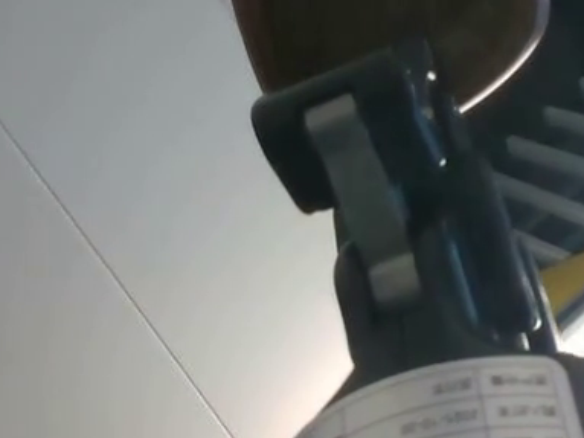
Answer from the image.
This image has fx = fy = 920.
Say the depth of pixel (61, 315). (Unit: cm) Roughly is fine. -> 158 cm from the camera.
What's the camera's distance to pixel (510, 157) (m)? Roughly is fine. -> About 2.91 m.
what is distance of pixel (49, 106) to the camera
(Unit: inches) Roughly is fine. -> Estimated at 58 in.
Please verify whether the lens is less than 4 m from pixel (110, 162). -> Yes
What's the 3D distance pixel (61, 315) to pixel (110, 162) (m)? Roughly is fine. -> They're about 0.27 m apart.
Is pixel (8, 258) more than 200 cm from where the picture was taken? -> No
